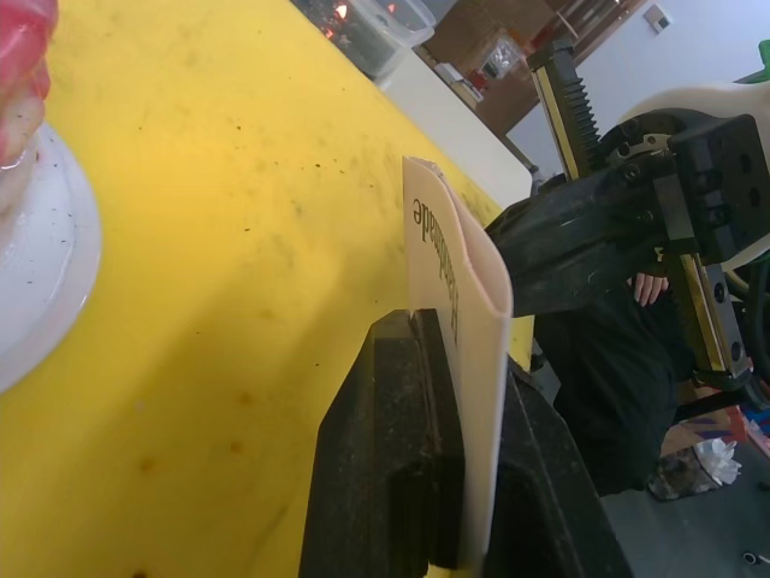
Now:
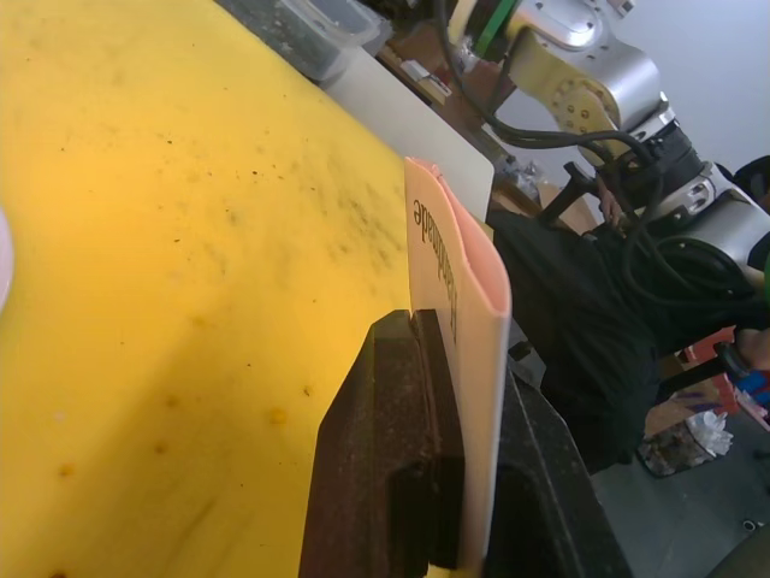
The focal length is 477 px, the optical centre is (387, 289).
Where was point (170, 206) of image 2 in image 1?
[240, 193]
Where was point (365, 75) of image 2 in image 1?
[412, 74]
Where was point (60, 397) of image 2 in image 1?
[141, 386]
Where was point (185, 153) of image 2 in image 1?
[253, 140]
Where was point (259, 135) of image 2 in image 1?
[320, 127]
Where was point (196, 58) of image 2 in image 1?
[261, 44]
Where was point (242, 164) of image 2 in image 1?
[305, 155]
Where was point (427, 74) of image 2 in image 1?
[461, 77]
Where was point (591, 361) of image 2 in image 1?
[608, 380]
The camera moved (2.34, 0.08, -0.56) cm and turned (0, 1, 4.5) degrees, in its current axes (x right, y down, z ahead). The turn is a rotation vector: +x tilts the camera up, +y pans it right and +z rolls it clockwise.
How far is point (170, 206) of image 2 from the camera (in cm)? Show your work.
Match in image 1: (240, 193)
Lens distortion: small
Corrected for the turn = (240, 193) rotated by (0, -1, -4.5) degrees = (224, 205)
Disparity in x = 224 − 170 = 54 px
Pixels from centre = 224 − 387 = -163 px
Depth = (focal length × move right − pixels from centre × move ahead) ÷ disparity = (477 × 2.34 − (-163) × (-0.56)) ÷ 54 = (1116.18 − 91.28) ÷ 54 = 1024.9 ÷ 54 = 19.0 cm
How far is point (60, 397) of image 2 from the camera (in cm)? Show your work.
Match in image 1: (141, 386)
Lens distortion: small
Corrected for the turn = (141, 386) rotated by (0, -1, -4.5) degrees = (139, 406)
Disparity in x = 139 − 60 = 79 px
Pixels from centre = 139 − 387 = -248 px
Depth = (focal length × move right − pixels from centre × move ahead) ÷ disparity = (477 × 2.34 − (-248) × (-0.56)) ÷ 79 = (1116.18 − 138.88) ÷ 79 = 977.3 ÷ 79 = 12.4 cm
